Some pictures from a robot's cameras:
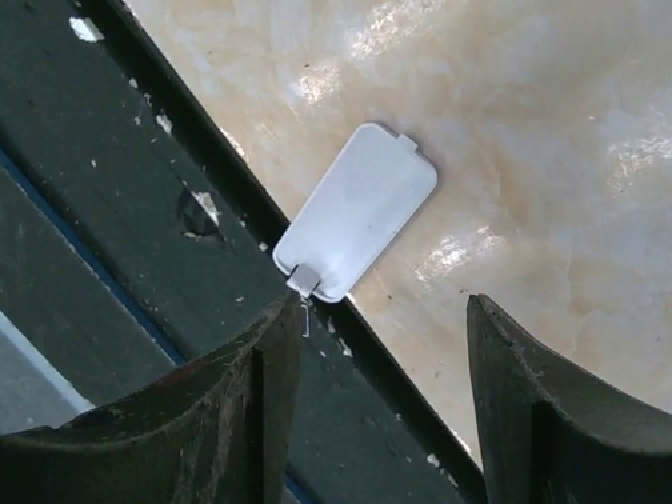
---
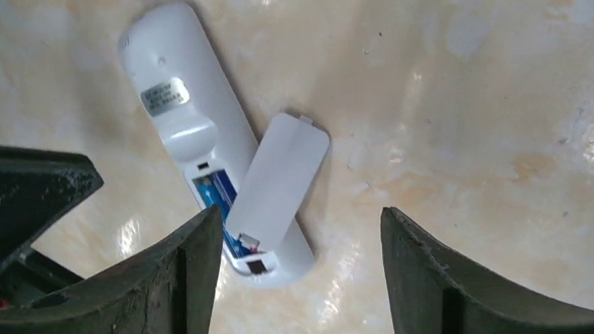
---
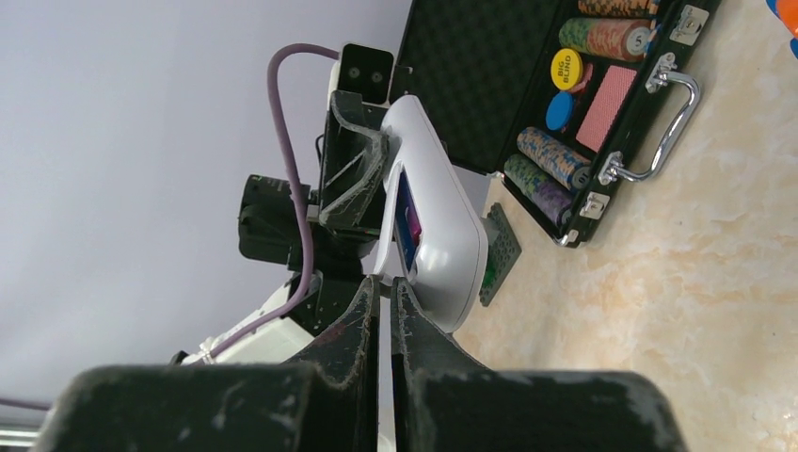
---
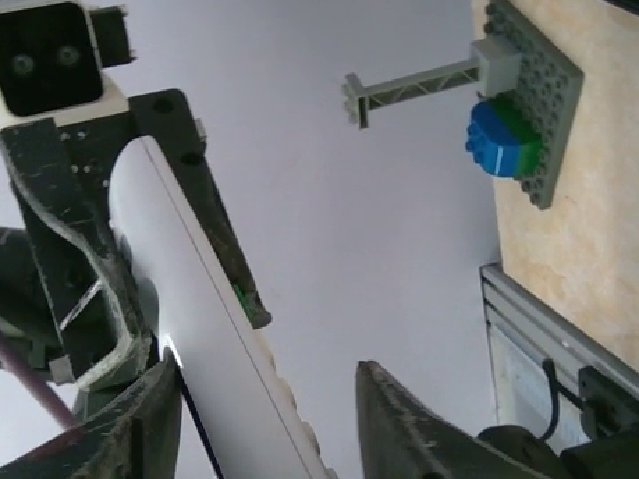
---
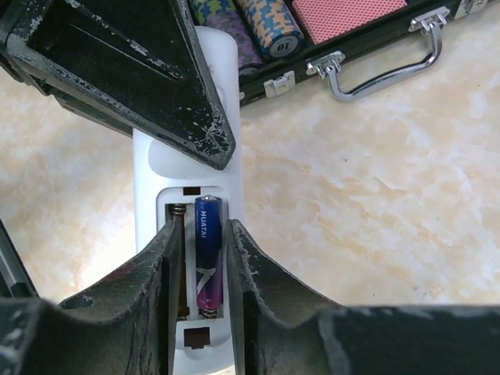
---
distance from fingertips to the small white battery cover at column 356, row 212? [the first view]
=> About 36mm.
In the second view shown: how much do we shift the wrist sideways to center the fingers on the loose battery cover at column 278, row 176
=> Left: 11mm.
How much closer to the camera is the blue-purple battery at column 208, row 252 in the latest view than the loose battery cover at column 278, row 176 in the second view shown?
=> 51mm.
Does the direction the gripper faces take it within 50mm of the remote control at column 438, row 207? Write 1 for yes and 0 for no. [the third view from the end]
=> 1
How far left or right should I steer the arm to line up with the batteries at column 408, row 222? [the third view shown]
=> Right: 8mm.
